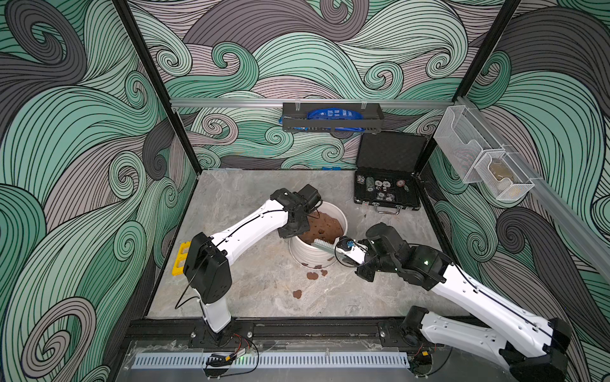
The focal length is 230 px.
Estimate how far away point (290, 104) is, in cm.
95.5
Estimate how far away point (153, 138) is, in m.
0.90
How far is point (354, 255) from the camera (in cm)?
60.8
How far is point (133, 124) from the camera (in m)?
0.78
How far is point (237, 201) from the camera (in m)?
1.10
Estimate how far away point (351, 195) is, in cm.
112.7
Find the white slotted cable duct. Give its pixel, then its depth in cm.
(200, 360), 70.6 cm
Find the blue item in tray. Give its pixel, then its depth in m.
(323, 113), 0.946 m
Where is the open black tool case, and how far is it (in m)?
(385, 179), 1.191 m
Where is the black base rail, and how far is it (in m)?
(345, 331), 0.775 m
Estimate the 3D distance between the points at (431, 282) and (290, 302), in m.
0.50
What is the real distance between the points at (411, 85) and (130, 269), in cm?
124.2
